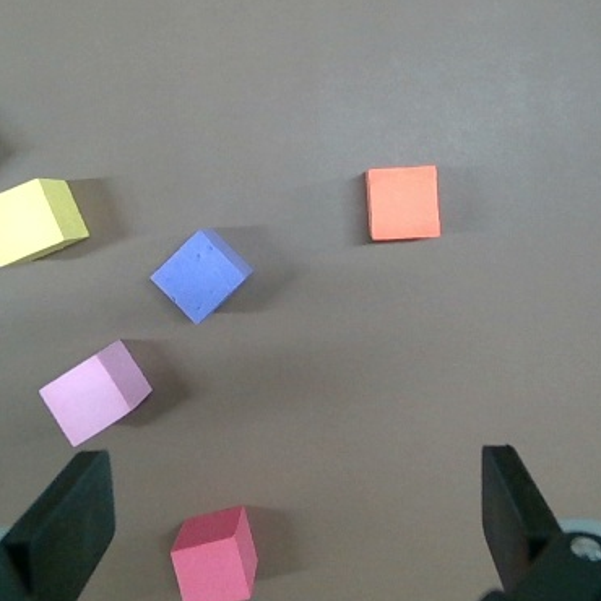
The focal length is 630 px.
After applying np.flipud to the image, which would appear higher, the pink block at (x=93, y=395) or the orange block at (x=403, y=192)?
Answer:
the pink block
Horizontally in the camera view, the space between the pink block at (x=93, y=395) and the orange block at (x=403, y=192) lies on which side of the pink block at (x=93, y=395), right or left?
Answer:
right
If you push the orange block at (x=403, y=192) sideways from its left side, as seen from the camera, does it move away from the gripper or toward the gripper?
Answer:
away from the gripper
